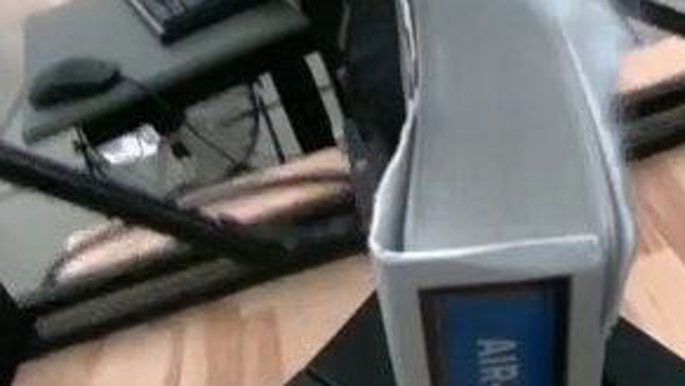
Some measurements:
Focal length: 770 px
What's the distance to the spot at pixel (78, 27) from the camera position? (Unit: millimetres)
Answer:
About 1180 millimetres.
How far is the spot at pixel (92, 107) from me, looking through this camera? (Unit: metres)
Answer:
About 0.900 metres.
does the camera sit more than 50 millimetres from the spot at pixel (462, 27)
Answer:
Yes.
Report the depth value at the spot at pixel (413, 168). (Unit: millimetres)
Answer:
About 69 millimetres.
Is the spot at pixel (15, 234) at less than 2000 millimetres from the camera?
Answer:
No.
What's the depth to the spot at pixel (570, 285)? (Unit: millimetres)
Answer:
About 64 millimetres.
